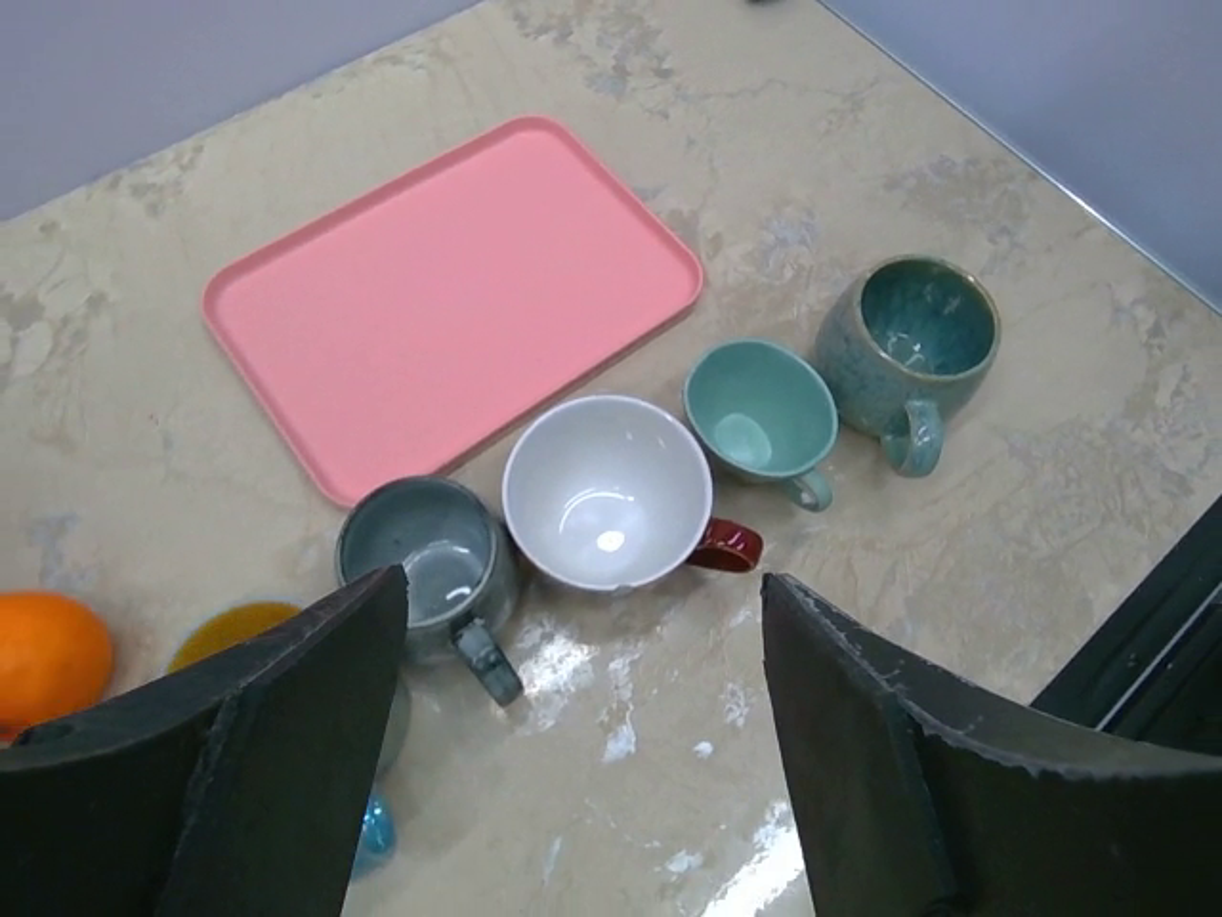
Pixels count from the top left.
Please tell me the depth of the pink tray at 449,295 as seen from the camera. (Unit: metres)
0.53
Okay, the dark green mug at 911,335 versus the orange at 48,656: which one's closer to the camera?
orange
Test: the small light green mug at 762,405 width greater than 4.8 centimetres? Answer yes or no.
yes
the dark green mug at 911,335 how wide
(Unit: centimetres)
10
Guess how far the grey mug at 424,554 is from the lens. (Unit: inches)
18
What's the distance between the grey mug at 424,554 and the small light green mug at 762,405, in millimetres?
235
